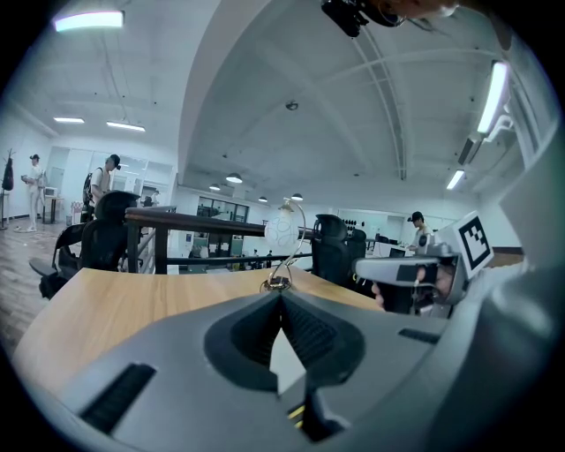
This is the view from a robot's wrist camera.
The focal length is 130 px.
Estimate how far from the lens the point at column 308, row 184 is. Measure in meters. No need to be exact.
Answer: 6.20 meters
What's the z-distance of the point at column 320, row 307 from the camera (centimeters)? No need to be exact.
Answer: 7 centimeters
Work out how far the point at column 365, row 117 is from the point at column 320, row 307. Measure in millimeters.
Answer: 3521 millimeters
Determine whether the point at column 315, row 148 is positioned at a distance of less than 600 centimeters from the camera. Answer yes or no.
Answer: yes
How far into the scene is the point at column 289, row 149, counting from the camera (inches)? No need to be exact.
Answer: 150 inches
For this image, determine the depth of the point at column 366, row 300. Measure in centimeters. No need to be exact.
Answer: 55 centimeters
